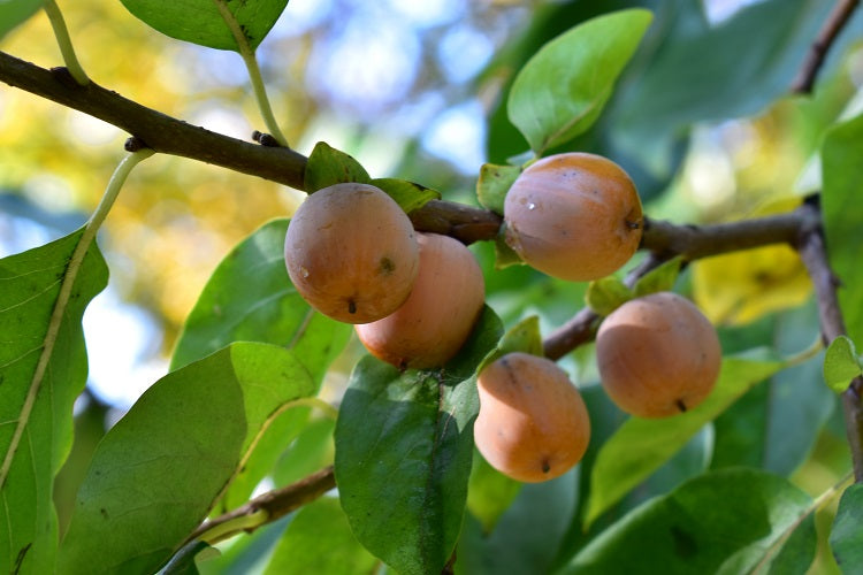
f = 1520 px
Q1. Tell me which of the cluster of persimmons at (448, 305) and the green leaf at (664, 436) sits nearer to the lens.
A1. The cluster of persimmons

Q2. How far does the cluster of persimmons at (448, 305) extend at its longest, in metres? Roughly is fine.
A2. 0.11 m

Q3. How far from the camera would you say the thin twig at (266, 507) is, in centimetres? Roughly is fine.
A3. 41 cm

